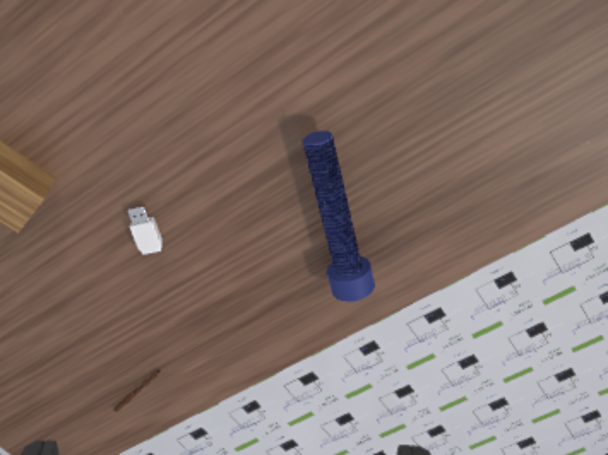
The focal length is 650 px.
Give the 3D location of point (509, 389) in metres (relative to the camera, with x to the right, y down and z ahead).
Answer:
(0.494, 0.394, 1.635)

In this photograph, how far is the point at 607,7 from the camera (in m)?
0.397

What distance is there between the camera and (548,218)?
1.534ft

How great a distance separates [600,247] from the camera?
143.7 cm

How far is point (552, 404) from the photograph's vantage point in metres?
1.670

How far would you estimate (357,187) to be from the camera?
44.4cm

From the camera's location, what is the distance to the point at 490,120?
427 mm

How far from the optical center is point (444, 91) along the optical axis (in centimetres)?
41.5

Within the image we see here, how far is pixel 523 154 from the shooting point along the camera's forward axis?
44.1cm

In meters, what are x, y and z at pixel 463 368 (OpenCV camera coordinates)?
(0.375, 0.337, 1.592)

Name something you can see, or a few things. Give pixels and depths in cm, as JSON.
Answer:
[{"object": "bolt", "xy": [336, 221], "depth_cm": 42.9}, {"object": "USB stick", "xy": [144, 230], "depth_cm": 44.0}, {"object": "block", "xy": [2, 182], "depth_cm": 38.9}]
